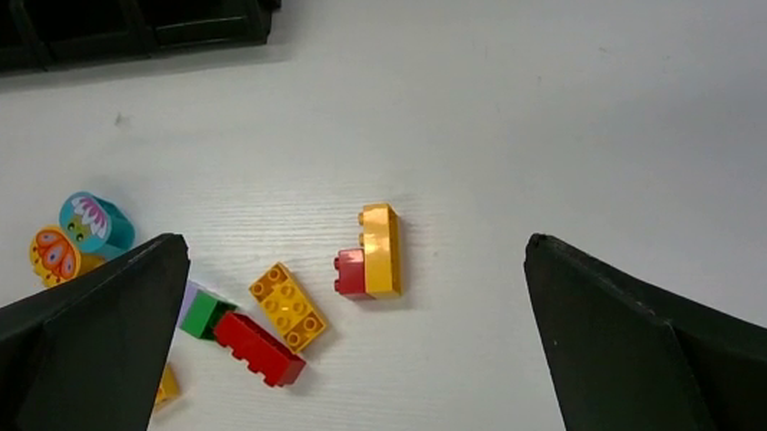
from the fingertips, is the green brick at (206, 309) under 6 in away
(A) No
(B) Yes
Answer:
(A)
Should you shift left or right to be lined up with the yellow brick at (298, 321)?
(A) right
(B) left
Answer:
(B)
Give the along-axis distance from the fingertip plane to the yellow brick at (298, 321).
(A) 4.0 in
(B) 6.4 in
Answer:
(A)
